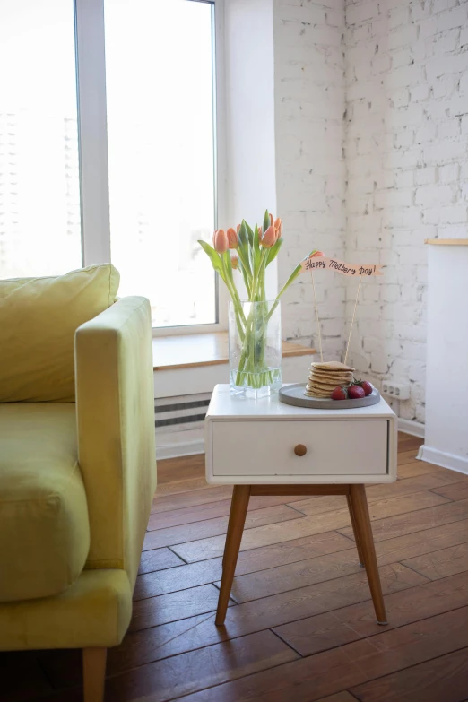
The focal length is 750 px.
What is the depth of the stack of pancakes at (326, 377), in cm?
166.6
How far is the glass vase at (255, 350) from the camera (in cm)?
174.0
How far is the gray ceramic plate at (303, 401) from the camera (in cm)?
163.2
